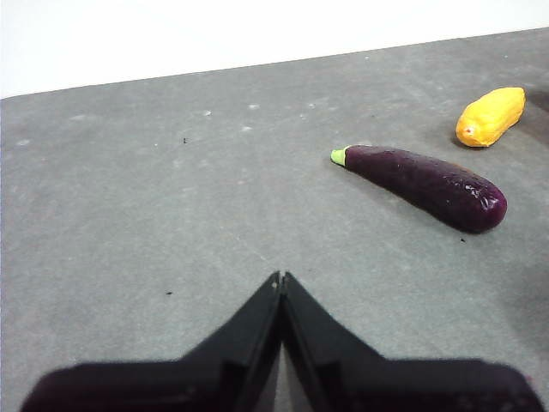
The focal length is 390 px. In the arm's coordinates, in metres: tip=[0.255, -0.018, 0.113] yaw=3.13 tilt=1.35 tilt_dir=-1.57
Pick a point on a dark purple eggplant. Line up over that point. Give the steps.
Dark purple eggplant: at (425, 184)
Going straight down, the gripper lands: below the picture
Gap right in the picture ≈ 0.111 m
Gap up in the picture ≈ 0.172 m
Picture right, in the arm's axes = (cos(yaw), sin(yaw)) = (cos(3.13), sin(3.13)) = (-1.000, 0.012)
Picture up, in the arm's axes = (-sin(yaw), cos(yaw)) = (-0.012, -1.000)
Move = gap right * picture right + gap up * picture up = 0.111 * (-1.000, 0.012) + 0.172 * (-0.012, -1.000) = (-0.113, -0.171) m
Goal = tip + move = (0.255, -0.018) + (-0.113, -0.171) = (0.142, -0.189) m
Distance to move = sqrt((-0.113)^2 + (-0.171)^2) = 0.205 m
Lined up before the move (within 0.02 m)? 0.205 >= 0.02, so no
